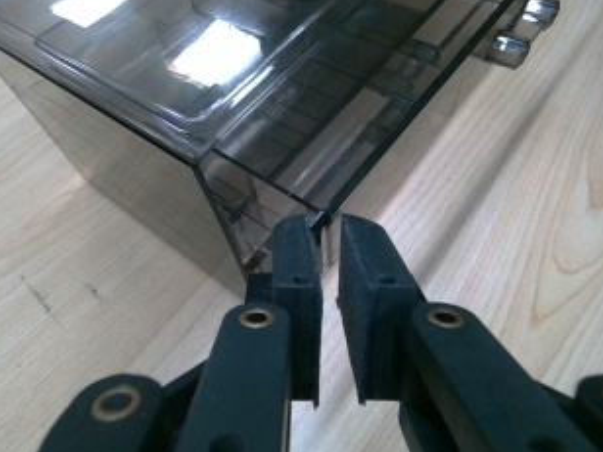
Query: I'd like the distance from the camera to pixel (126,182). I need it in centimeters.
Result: 17.3
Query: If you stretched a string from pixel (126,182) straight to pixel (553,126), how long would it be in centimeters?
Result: 22.7
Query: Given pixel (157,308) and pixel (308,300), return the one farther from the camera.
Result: pixel (157,308)
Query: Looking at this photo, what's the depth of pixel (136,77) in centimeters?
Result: 12.4
